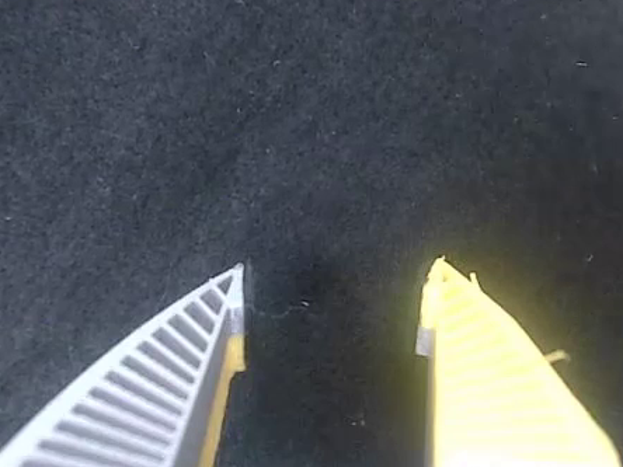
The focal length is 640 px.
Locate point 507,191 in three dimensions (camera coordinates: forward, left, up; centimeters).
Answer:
(15.5, -4.8, 1.0)

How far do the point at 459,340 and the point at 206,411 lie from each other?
4.2cm

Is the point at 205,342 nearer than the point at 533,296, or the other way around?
the point at 205,342

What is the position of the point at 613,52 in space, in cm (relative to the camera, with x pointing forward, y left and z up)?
(15.8, -7.6, 4.6)

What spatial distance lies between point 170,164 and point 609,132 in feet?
0.35

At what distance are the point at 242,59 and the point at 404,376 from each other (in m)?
0.08

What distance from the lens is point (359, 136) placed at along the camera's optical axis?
0.495 ft

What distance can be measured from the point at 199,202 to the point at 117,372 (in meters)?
0.06

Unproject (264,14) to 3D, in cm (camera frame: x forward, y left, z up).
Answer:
(14.8, 1.1, 5.2)

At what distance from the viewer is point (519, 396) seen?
9.4 centimetres

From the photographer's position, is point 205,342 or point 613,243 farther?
point 613,243

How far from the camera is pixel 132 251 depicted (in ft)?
0.47

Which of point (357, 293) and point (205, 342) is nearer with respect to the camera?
point (205, 342)

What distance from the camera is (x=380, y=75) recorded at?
0.15 metres

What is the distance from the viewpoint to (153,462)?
0.08 m

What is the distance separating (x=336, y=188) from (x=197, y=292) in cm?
4.6

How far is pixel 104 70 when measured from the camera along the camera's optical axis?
144 mm

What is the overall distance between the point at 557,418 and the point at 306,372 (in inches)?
2.73

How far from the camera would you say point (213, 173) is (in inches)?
5.79

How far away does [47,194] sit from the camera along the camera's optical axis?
0.14 m

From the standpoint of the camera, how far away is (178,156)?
0.480 feet
